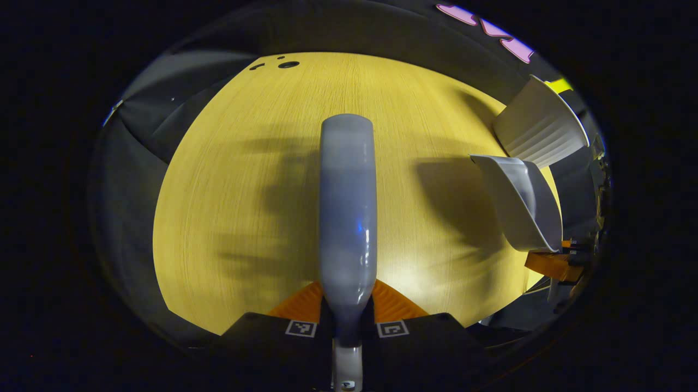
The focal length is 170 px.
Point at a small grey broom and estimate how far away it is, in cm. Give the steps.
Location: (348, 206)
Edges: (319, 252), (377, 252)
Size in pixels = 377 − 319 = 58 px
Physical size ≈ 3.6 cm
Distance from the camera = focal length × physical size ÷ size in pixels = 170 × 3.6 ÷ 58 = 10.6 cm
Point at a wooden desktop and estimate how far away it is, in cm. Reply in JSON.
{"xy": [240, 180], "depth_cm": 16.4}
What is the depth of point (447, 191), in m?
0.182
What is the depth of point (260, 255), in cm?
14.5
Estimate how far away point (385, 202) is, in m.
0.172
